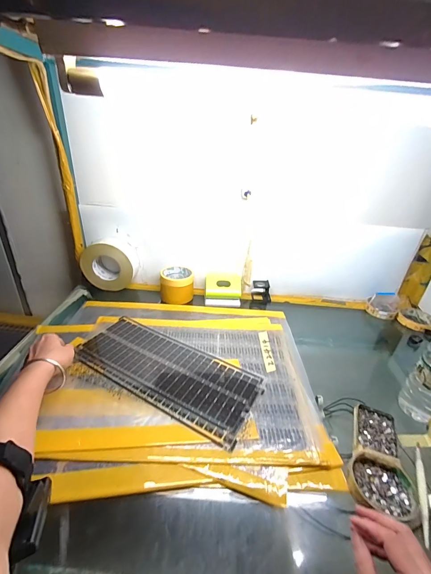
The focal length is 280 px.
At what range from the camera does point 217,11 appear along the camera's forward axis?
1.063 feet

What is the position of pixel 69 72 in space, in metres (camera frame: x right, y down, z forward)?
(-0.175, -0.256, 0.330)

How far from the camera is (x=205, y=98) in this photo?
76.7cm

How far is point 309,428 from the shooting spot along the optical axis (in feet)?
1.490

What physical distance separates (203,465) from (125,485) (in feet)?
0.348

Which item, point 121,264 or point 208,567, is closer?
point 208,567

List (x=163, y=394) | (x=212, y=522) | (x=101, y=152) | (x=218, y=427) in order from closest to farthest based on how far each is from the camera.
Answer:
(x=212, y=522) < (x=218, y=427) < (x=163, y=394) < (x=101, y=152)

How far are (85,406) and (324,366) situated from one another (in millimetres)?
781

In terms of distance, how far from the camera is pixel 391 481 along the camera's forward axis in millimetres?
386

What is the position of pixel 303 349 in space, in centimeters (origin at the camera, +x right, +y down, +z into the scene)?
(30.0, 21.5, 94.6)

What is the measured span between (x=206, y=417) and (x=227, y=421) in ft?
0.115

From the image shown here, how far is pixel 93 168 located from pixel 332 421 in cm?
87.9

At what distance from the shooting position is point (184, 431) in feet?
1.425

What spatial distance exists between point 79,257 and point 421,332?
0.941 m

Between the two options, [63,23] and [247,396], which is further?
[247,396]

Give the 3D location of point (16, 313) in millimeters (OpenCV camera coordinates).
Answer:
(-782, 104, 1087)

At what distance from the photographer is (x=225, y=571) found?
0.304m

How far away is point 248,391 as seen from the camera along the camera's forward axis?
508 mm

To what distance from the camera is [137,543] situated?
0.321 m

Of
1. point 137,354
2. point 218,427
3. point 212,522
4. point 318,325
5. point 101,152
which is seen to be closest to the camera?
point 212,522

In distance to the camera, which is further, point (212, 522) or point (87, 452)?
point (87, 452)

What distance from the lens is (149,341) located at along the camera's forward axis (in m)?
0.617

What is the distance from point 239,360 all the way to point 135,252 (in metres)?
0.440
